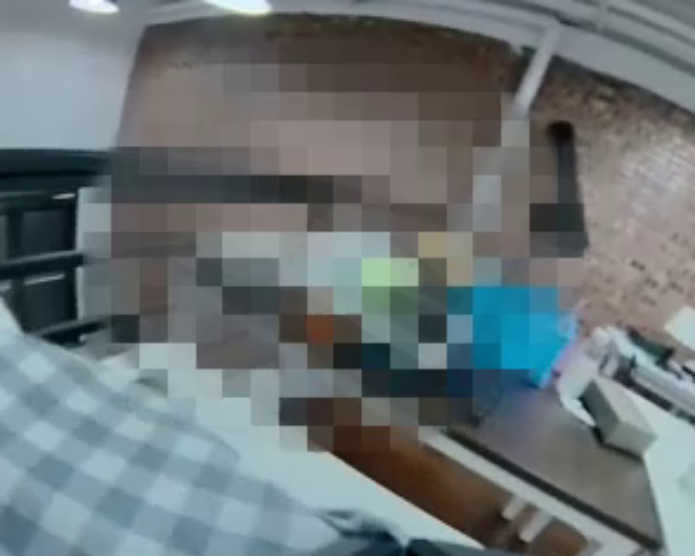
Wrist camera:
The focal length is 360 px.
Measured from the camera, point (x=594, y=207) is 217 centimeters away.
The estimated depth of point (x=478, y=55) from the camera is 255 centimeters.
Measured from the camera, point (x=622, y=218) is 206 centimeters away.
